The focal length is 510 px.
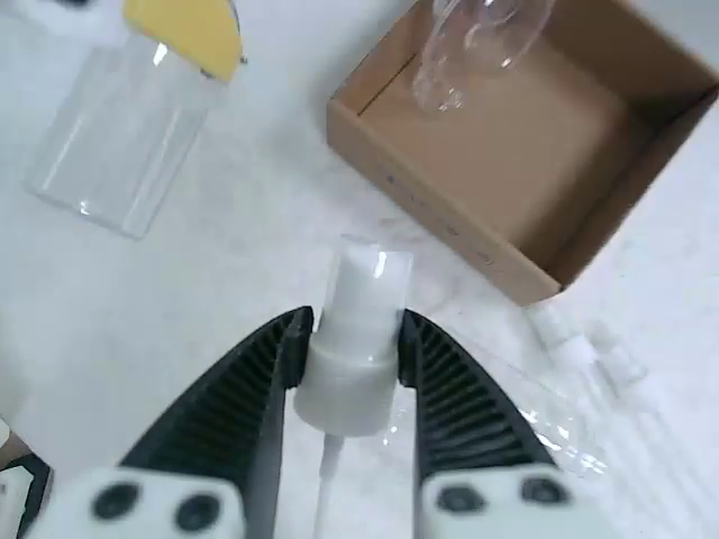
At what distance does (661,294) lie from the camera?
0.308 metres

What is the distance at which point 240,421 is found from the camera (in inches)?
3.81

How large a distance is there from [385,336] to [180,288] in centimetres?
20.2

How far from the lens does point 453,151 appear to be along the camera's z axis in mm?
320

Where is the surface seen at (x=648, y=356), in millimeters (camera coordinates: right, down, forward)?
(163, 51, 299)

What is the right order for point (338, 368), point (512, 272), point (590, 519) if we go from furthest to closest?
point (512, 272) > point (338, 368) > point (590, 519)

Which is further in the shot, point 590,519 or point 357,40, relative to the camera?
point 357,40

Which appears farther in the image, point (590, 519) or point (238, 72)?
point (238, 72)

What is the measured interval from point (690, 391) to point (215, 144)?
0.320m

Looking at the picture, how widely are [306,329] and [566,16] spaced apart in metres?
0.282

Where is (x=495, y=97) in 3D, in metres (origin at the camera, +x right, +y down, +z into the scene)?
(0.081, -0.112, 0.329)

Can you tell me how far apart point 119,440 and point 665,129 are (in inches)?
14.57

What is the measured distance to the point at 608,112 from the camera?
0.329m

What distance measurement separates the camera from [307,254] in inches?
11.94

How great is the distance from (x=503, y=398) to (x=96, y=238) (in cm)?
27.7

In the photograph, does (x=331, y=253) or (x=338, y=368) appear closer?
(x=338, y=368)

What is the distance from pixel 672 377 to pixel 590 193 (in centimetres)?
11.9

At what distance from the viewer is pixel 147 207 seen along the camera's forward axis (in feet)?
1.003

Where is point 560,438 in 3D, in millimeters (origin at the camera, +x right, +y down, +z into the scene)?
(105, 94, 283)

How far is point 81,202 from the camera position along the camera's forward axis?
0.304 meters

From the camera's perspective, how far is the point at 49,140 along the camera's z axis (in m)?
0.311

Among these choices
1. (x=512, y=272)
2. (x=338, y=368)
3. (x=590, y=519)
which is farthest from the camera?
(x=512, y=272)

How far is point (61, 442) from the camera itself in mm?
271
